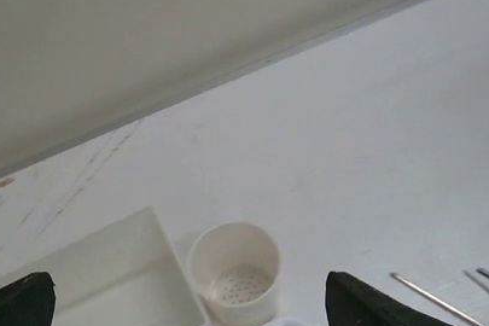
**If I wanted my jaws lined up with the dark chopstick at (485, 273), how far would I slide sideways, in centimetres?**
For the dark chopstick at (485, 273): 26.3 cm right.

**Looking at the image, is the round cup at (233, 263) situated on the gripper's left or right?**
Pretty sure it's right.

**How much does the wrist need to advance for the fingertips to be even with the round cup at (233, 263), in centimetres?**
18.7 cm.

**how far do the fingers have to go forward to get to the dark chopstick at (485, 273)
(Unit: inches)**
Still 6.1 in.

